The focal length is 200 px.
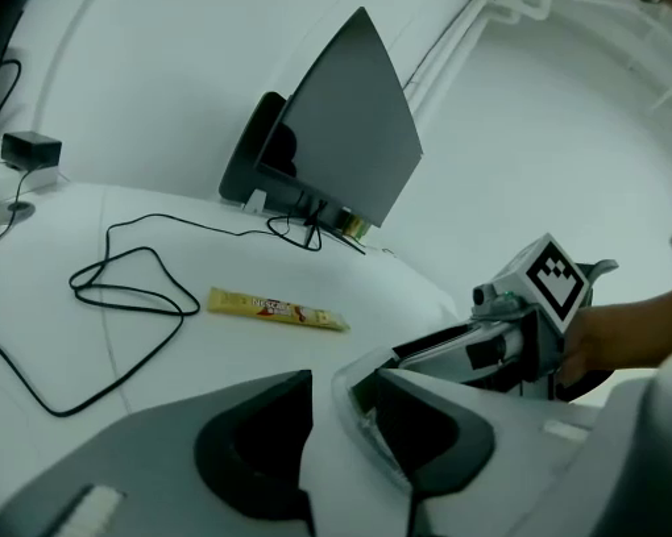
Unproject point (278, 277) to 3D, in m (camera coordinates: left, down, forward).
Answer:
(0.077, 0.011, 0.262)

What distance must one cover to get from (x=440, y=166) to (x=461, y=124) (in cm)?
32.1

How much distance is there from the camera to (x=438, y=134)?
1.003 m

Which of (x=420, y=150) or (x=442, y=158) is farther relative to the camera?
(x=442, y=158)

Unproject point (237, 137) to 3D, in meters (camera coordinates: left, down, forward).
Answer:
(0.248, -0.327, 0.425)

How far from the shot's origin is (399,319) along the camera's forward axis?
1.135 ft

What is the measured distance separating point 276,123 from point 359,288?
325 mm

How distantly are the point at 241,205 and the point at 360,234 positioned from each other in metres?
0.557

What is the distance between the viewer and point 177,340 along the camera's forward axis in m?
0.111

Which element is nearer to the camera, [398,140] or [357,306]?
[357,306]

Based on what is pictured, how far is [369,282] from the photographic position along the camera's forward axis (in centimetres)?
45.2

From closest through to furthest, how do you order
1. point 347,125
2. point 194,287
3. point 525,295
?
point 525,295 → point 194,287 → point 347,125

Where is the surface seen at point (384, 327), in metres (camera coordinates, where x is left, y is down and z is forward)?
(-0.072, 0.089, 0.286)

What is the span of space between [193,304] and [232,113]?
47.2 cm

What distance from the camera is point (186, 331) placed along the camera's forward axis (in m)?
0.122

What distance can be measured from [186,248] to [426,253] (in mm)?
1159

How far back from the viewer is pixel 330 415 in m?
0.120

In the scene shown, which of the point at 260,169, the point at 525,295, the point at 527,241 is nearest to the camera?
the point at 525,295

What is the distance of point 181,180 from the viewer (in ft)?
1.173

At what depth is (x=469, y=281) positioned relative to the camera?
1014mm

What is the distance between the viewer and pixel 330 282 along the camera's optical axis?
1.102 ft

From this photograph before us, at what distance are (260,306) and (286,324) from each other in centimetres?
3.1
